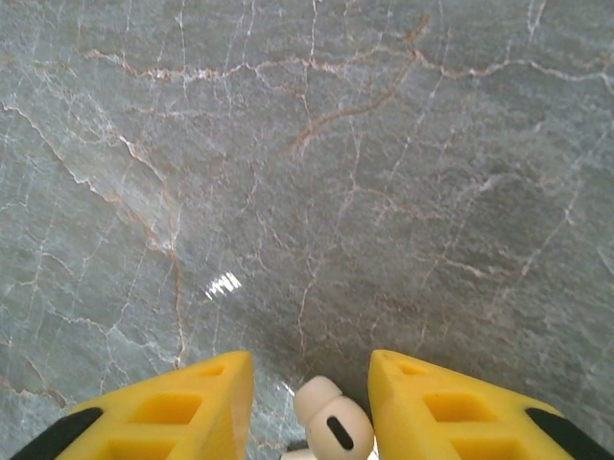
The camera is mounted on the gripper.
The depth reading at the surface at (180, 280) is 11.6 cm.
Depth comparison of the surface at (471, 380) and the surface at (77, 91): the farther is the surface at (77, 91).
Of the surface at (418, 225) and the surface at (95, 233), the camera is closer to the surface at (418, 225).
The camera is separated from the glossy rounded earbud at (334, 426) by 8.7 cm.
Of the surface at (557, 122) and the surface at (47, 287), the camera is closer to the surface at (557, 122).
